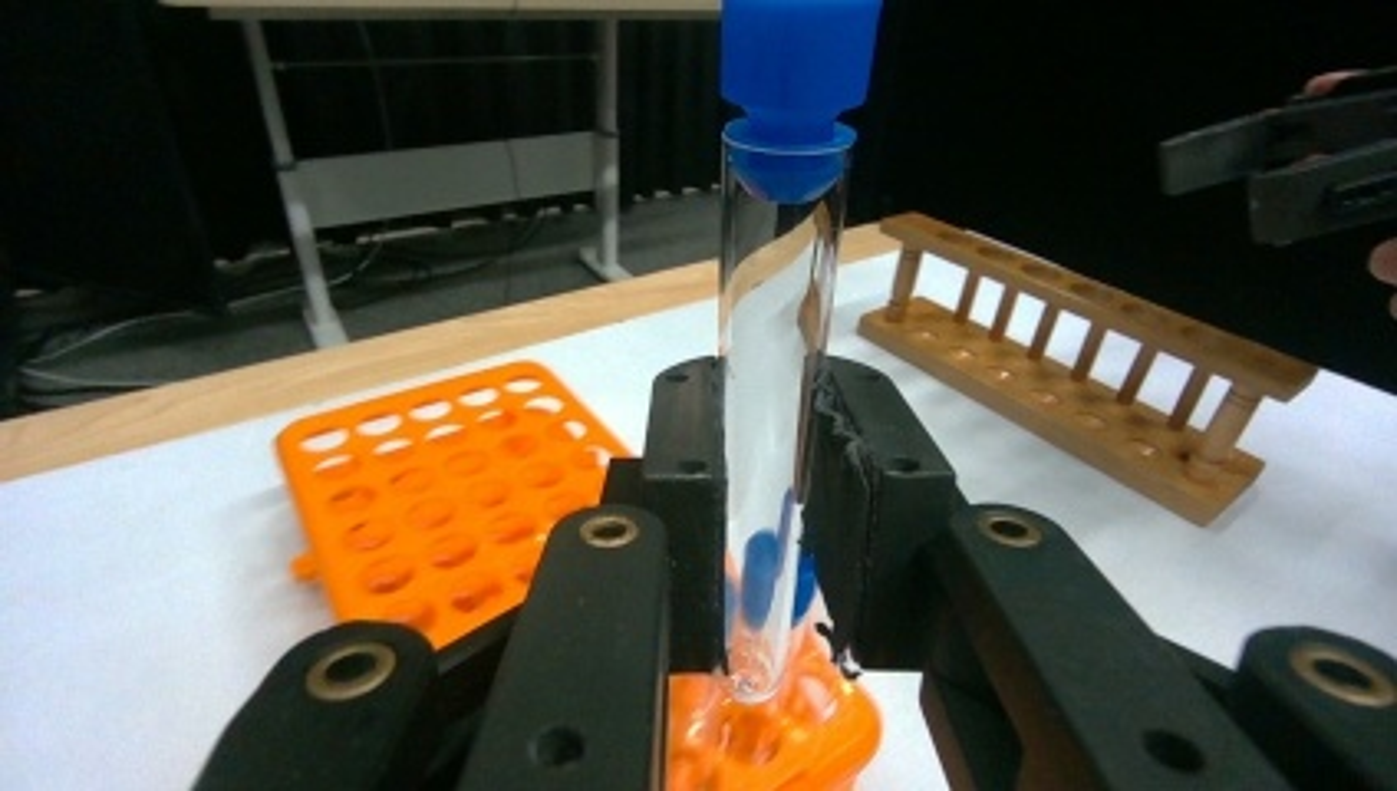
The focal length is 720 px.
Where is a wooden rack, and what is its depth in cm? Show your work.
Position in the image: (1177, 463)
Opposite edges: (892, 302), (1238, 438)
Size in pixels = √((1238 − 892)² + (438 − 302)²) = 372 px
Physical size ≈ 21.4 cm
Distance = focal length × physical size / size in pixels = 720 × 21.4 / 372 = 41.4 cm
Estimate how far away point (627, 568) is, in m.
0.066
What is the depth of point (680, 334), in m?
0.497
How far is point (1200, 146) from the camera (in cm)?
32.3
